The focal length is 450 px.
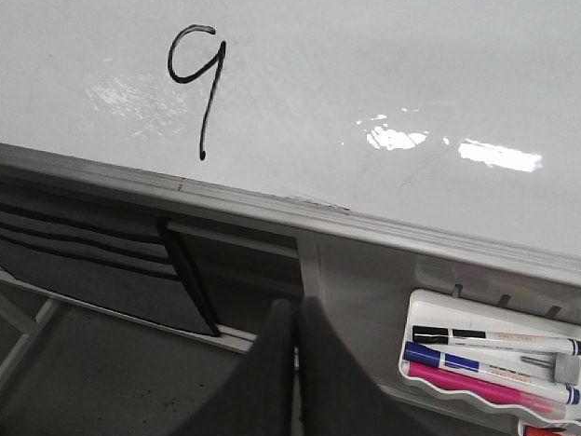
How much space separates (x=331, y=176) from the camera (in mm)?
320

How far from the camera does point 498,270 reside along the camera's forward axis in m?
0.29

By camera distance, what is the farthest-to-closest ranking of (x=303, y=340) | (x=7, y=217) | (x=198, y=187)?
(x=7, y=217) → (x=198, y=187) → (x=303, y=340)

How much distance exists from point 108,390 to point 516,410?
1.01 metres

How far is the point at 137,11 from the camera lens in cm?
33.9

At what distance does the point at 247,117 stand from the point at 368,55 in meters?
0.10

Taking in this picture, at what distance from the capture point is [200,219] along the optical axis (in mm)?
457

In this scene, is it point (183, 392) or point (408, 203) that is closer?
point (408, 203)

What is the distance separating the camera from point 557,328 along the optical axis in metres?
0.41

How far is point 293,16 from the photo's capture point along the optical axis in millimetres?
305

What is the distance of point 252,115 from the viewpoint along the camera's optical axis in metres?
0.33

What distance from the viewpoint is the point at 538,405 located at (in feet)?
1.25

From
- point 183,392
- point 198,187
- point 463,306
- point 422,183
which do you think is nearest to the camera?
point 422,183

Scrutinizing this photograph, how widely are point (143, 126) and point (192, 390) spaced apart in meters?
0.90

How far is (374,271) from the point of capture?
16.99 inches

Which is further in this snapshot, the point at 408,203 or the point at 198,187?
the point at 198,187

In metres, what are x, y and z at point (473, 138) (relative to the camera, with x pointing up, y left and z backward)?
(0.050, -0.115, -0.286)

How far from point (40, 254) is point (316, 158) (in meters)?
0.50

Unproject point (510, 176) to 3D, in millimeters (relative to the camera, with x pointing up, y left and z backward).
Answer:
(26, -137, -285)

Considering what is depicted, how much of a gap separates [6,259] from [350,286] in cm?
55.3

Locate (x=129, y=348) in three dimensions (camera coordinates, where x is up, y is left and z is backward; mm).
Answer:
(-335, 411, -1188)

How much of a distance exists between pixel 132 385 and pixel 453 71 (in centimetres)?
109.8

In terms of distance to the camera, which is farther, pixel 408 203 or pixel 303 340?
pixel 408 203
